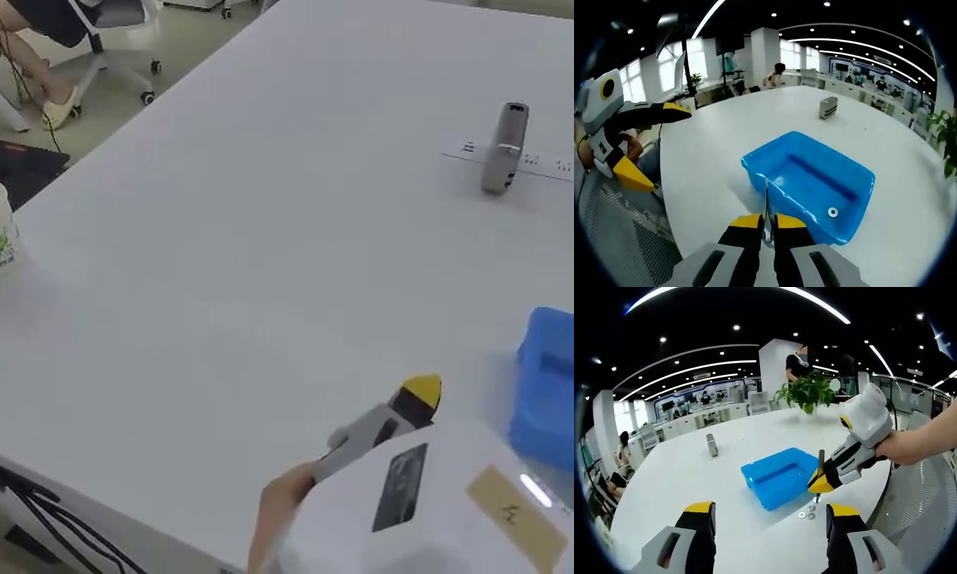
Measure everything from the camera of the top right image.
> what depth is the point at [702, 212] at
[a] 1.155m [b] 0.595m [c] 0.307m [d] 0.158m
d
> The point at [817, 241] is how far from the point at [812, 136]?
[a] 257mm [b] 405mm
a
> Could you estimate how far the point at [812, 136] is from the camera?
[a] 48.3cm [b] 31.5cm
b
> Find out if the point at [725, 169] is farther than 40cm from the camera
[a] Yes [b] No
b
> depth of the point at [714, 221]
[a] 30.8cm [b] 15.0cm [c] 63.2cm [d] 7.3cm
b
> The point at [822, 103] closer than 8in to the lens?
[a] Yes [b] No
b
